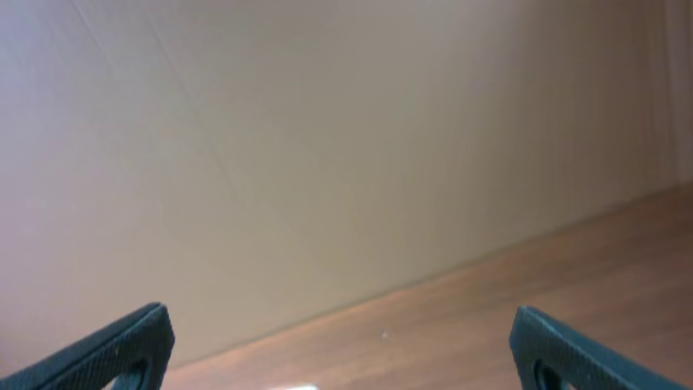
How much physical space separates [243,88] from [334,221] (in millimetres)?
277

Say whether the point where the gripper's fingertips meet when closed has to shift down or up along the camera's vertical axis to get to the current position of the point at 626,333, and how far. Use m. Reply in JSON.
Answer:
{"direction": "down", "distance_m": 0.138}

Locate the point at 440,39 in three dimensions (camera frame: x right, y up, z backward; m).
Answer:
(0.149, 0.238, -0.539)

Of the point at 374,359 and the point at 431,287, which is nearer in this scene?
the point at 374,359

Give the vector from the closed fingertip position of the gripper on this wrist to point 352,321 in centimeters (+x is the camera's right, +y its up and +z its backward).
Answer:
(1.8, -21.0, -57.8)

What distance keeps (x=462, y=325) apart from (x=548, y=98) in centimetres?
39.4

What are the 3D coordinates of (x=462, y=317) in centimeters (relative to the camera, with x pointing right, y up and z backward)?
(19.3, -20.0, -56.4)

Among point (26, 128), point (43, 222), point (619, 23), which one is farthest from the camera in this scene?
point (43, 222)

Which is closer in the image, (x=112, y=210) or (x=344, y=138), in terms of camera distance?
(x=344, y=138)

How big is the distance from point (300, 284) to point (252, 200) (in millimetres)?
195

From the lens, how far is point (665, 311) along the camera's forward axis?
0.43 meters

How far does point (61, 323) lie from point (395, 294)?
0.71 m

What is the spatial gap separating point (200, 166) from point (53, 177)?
26.9 cm

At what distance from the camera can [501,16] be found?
1.737 feet

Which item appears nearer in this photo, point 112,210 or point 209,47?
point 209,47

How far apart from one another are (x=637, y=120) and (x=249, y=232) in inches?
27.62

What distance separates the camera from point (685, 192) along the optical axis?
60.1cm

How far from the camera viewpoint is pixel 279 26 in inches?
20.94

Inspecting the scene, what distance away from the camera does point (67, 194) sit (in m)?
0.63

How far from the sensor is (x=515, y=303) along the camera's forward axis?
0.54 meters

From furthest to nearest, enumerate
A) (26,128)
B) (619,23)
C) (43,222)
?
1. (43,222)
2. (26,128)
3. (619,23)

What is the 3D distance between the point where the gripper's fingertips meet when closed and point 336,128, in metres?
0.51

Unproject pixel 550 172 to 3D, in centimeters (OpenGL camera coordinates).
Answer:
(36.6, 3.7, -61.7)

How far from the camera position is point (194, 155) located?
1.983ft

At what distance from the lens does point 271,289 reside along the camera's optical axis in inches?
27.63

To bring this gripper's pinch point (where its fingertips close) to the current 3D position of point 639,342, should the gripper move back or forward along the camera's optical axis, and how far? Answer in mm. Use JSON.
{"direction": "forward", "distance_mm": 320}

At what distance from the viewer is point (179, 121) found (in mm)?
584
